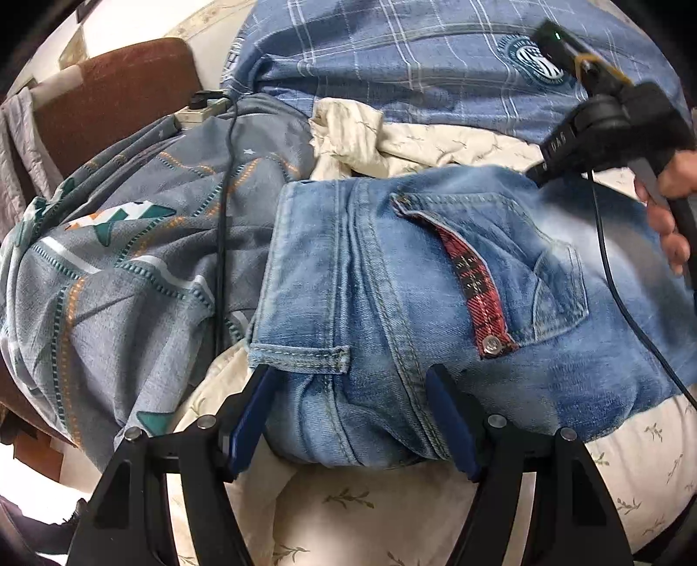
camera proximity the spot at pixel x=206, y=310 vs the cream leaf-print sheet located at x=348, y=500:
The cream leaf-print sheet located at x=348, y=500.
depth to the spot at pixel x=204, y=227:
17 cm.
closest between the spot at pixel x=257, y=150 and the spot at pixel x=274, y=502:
The spot at pixel x=274, y=502.
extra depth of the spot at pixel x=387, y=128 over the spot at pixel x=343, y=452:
23 cm.
